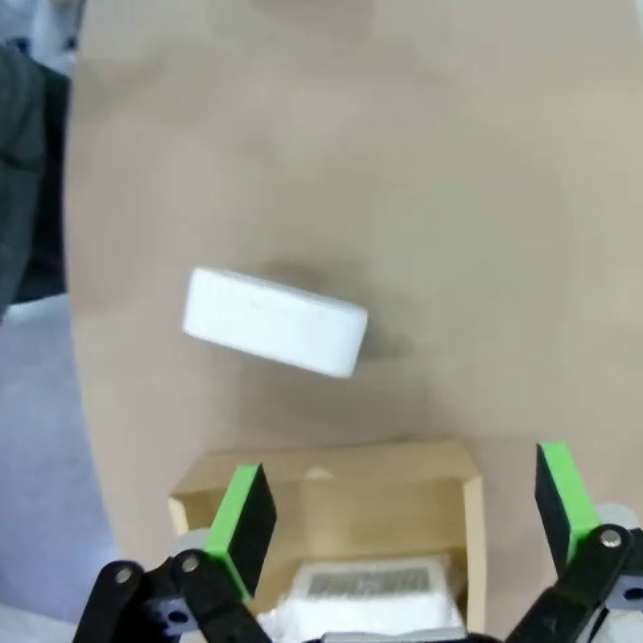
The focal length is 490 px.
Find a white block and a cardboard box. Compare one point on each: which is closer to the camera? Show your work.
White block: pixel (310, 331), depth ~ 34.3 cm
Cardboard box: pixel (379, 501), depth ~ 43.3 cm
Compare the depths: 34.3 < 43.3
Answer: white block
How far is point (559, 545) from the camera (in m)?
0.108
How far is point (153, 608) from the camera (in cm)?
8.4
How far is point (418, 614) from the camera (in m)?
0.365
